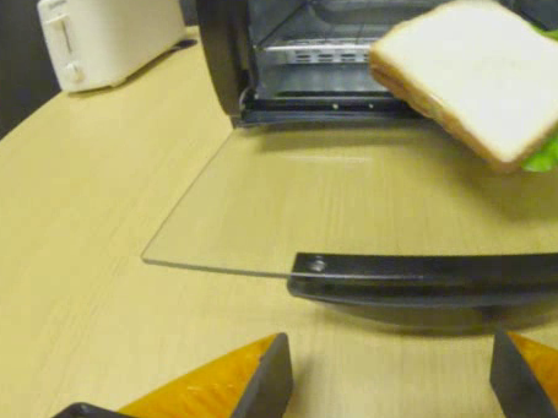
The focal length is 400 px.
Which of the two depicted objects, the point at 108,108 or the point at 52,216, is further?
the point at 108,108

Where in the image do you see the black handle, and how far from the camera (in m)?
(451, 272), 0.132 m

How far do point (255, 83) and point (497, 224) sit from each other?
0.187 m

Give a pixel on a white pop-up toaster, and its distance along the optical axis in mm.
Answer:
(108,25), 400 mm

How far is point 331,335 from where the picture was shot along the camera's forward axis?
0.162 metres

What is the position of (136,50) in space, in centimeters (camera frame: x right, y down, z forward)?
(-19.5, -21.9, 45.6)

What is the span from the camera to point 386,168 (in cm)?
24.3

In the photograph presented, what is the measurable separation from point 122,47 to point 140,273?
360 mm

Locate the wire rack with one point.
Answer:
(317,52)

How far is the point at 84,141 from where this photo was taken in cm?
34.5

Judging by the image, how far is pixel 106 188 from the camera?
0.903 feet

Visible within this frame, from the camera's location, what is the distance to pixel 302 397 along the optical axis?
0.142m

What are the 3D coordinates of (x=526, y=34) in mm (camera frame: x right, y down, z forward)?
(128, -110, 167)

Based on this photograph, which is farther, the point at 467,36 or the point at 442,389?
the point at 467,36

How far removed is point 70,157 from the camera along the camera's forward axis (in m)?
0.325

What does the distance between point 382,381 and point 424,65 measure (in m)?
0.169

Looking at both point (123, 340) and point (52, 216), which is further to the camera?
point (52, 216)

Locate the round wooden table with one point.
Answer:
(16, 278)

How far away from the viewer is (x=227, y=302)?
0.185m

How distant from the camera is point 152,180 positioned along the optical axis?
0.273m

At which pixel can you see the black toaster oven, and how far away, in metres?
[218,21], 0.224 metres

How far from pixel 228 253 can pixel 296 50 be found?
0.171m
